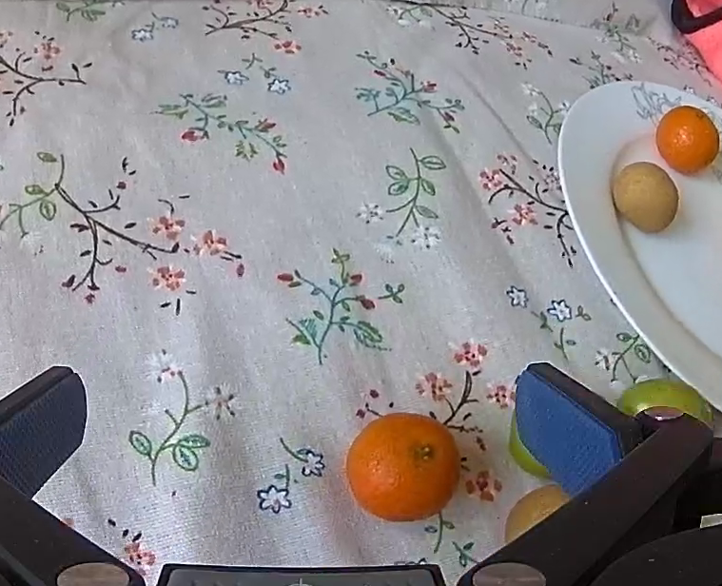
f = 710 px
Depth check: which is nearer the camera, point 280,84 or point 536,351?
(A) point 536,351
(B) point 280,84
(A)
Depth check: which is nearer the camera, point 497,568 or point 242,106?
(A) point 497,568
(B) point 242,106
(A)
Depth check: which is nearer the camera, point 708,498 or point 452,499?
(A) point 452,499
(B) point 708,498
(B)
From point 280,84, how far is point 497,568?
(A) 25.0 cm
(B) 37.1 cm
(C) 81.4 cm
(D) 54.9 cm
(A)
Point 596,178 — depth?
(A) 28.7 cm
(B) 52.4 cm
(A)
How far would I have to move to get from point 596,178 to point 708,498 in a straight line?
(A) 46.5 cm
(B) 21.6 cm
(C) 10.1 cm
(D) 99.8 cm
(B)
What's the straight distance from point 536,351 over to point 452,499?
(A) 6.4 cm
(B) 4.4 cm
(A)
